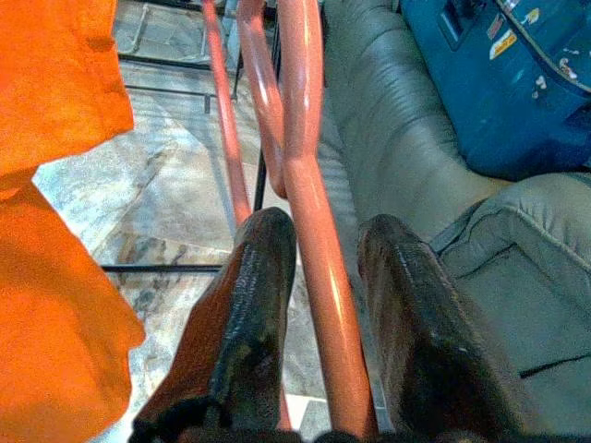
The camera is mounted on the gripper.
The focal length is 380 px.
Depth to the spot at (x=528, y=373), please. [centimeters] Tell me briefly.
The depth of the spot at (x=528, y=373) is 48.7 cm.
Which of the spot at (x=116, y=88) and the spot at (x=560, y=225) is at the greater distance from the camera? Use a full sentence.
From the camera's viewpoint, the farther of the spot at (x=116, y=88) and the spot at (x=560, y=225) is the spot at (x=560, y=225).
Which one is more distant from the lens: the spot at (x=493, y=26) or the spot at (x=44, y=96)? Use a full sentence.
Looking at the spot at (x=493, y=26) and the spot at (x=44, y=96), the one further back is the spot at (x=493, y=26).
Depth of the spot at (x=107, y=213) from the viewer (centimeters)? Use a full sentence.
Relative to the camera, the spot at (x=107, y=213) sits at a depth of 87.7 cm.
Let me know the depth of the spot at (x=142, y=54). [centimeters] Use a full sentence.
From the lens, the spot at (x=142, y=54) is about 117.0 cm away.
I need the actual distance from the spot at (x=493, y=26) to the spot at (x=142, y=54), not the on-screen one. [centimeters] Use a full sentence.
distance from the spot at (x=493, y=26) to the spot at (x=142, y=54) is roughly 102.7 cm
